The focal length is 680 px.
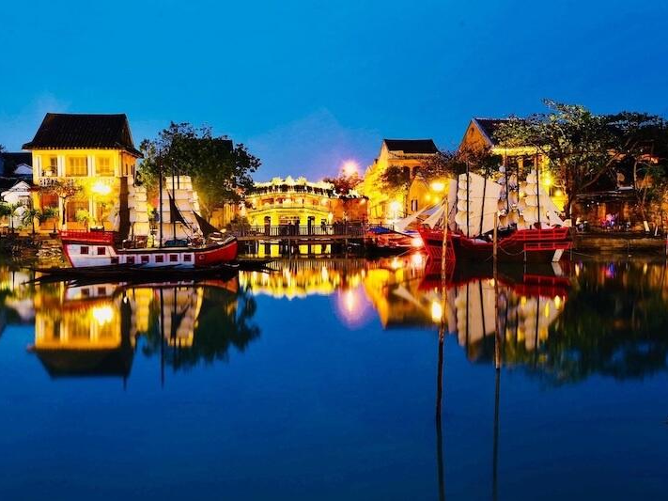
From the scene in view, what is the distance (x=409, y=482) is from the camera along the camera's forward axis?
8.56 m

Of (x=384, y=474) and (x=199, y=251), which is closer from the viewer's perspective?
(x=384, y=474)

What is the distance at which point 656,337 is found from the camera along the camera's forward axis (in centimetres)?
1716

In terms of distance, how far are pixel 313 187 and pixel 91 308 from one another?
182 feet

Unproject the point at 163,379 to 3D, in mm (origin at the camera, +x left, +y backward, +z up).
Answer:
(3368, -13483, -2550)

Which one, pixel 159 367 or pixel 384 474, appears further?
pixel 159 367

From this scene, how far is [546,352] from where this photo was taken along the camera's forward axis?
1537 cm

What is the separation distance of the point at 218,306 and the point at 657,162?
36.3 metres

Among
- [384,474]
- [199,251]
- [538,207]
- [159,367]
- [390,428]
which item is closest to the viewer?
[384,474]

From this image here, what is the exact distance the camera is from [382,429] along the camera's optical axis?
10.4m

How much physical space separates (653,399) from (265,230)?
40476 mm

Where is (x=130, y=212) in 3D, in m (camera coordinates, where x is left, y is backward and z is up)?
(10.23, -34.17, 1.89)

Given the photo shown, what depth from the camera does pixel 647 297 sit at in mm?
24337

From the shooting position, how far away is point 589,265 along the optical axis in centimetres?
3735

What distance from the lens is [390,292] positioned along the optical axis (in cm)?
2682

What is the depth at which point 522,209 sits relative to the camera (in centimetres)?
4070

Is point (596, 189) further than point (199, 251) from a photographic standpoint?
Yes

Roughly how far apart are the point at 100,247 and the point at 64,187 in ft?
47.2

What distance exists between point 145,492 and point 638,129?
145 feet

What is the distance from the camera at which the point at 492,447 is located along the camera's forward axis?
9.54 metres

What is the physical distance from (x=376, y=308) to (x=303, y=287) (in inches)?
286

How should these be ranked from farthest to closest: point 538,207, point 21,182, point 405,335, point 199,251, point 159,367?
point 21,182 > point 538,207 > point 199,251 > point 405,335 > point 159,367

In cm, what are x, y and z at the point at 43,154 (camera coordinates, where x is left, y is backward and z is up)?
(1957, -4598, 646)
